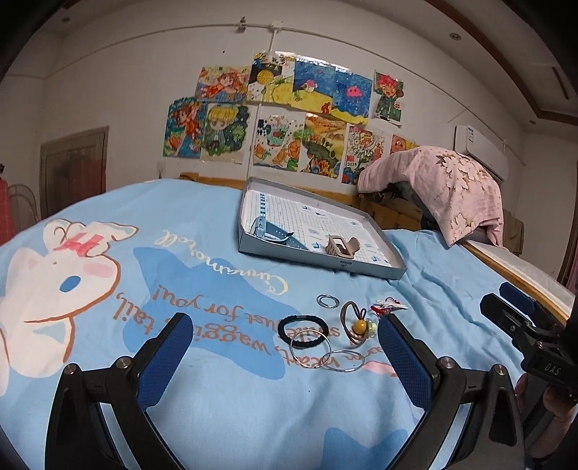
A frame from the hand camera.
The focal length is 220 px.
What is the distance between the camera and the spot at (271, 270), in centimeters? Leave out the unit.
33.3
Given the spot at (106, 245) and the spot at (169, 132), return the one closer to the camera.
spot at (106, 245)
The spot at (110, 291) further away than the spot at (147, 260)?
Nope
